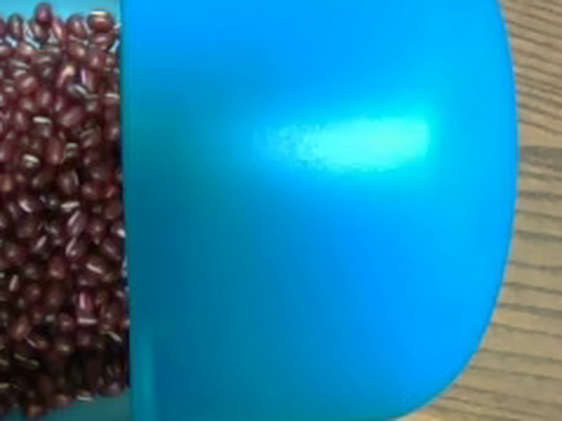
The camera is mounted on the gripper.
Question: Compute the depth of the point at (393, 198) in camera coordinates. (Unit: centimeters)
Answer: 9.2cm

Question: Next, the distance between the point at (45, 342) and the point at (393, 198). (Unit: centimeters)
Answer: 14.9cm

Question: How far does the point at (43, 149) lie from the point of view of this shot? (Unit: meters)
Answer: 0.214m

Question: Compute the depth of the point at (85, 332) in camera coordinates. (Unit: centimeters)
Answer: 21.4cm

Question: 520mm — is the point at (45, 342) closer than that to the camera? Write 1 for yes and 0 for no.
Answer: 1

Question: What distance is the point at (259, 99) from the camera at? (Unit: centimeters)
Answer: 8.8cm

